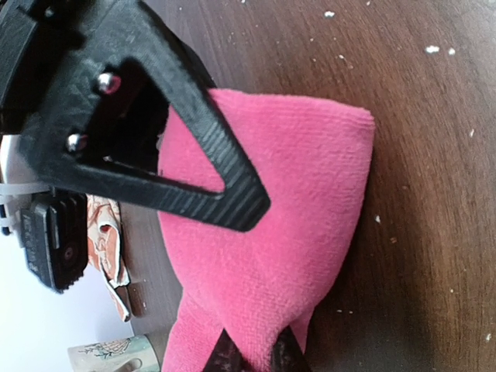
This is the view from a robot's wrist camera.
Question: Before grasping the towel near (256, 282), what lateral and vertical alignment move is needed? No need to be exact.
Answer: 0 centimeters to the left, then 3 centimeters up

